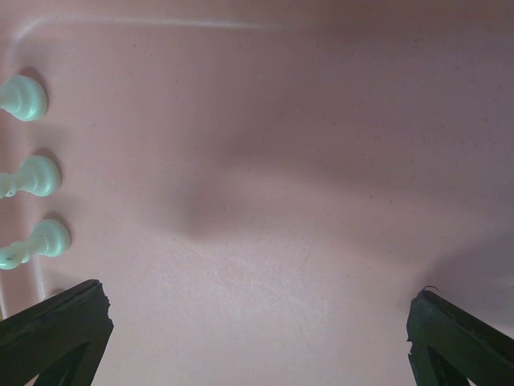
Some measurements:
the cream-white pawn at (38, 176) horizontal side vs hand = Left.
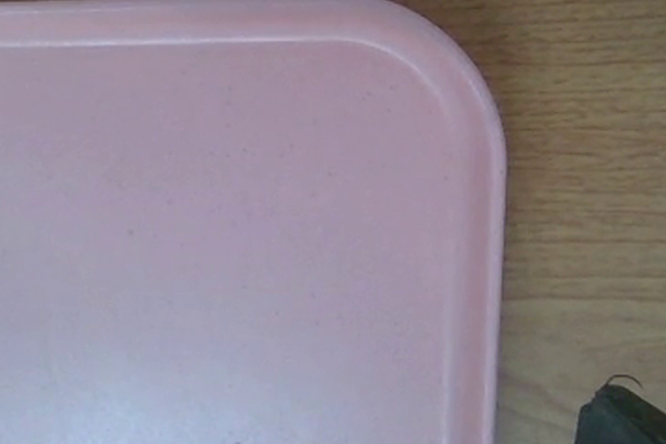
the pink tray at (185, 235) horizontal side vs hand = Left.
